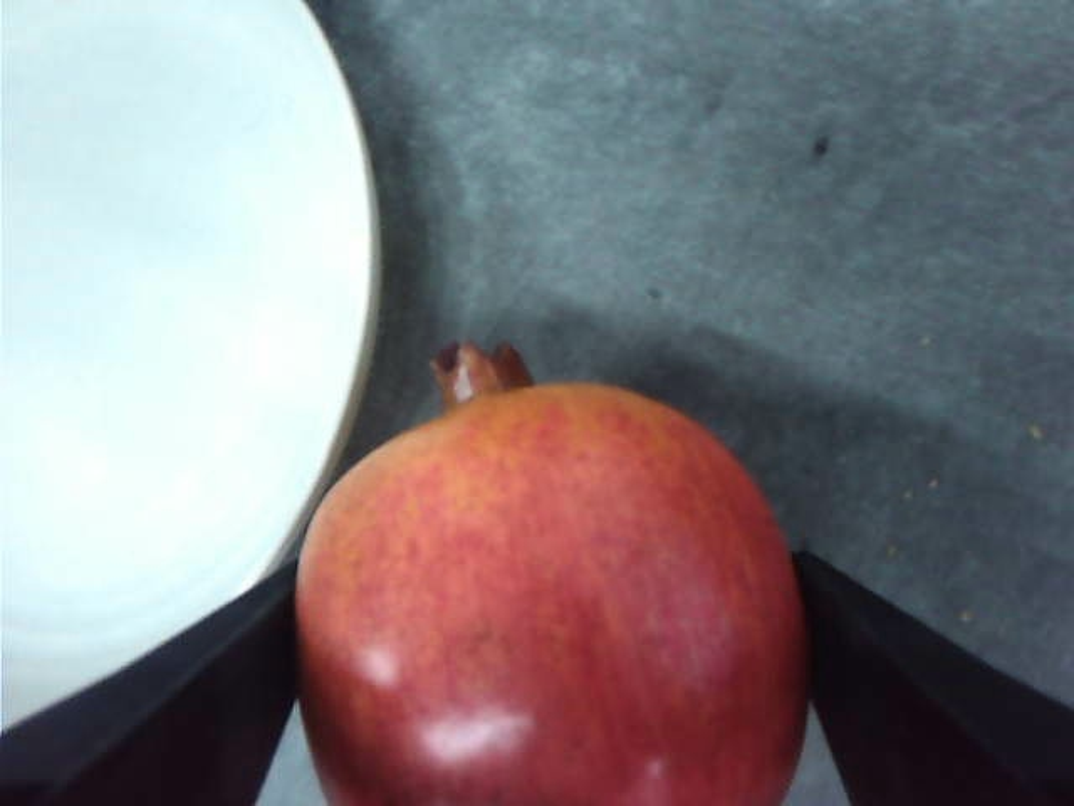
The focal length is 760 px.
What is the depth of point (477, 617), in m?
0.082
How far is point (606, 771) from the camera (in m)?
0.078
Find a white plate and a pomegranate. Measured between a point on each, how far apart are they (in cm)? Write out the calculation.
White plate: at (192, 235), depth ~ 18.9 cm
Pomegranate: at (549, 605), depth ~ 8.2 cm
Difference in the image plane ~ 10.9 cm
Depth difference = 18.9 - 8.2 = 10.7 cm
Total distance = sqrt(difference in the image plane**2 + depth difference**2) = sqrt(10.9**2 + 10.7**2) = 15.3 cm
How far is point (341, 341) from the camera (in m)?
0.160
